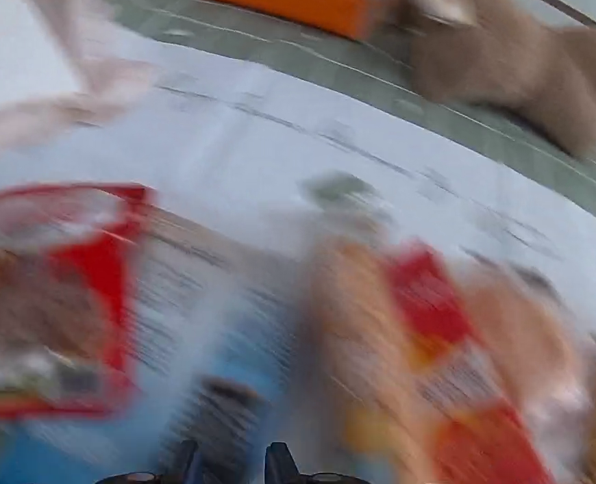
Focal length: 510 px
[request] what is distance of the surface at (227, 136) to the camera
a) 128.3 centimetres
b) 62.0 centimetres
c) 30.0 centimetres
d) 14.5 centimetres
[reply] c
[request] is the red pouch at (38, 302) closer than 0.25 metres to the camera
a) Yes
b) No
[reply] a
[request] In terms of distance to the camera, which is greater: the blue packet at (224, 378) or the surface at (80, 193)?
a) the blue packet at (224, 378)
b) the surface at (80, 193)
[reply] b
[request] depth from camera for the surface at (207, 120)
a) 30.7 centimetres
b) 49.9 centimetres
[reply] a
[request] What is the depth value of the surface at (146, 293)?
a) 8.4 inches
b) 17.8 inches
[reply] a
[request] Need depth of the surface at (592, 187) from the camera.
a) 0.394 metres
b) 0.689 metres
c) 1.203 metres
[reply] a
